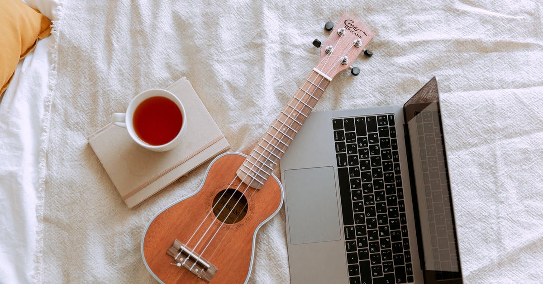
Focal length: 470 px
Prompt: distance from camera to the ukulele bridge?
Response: ~0.71 m

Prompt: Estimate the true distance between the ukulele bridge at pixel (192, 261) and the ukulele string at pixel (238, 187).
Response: ~0.13 m

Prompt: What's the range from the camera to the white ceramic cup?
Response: ~0.71 m

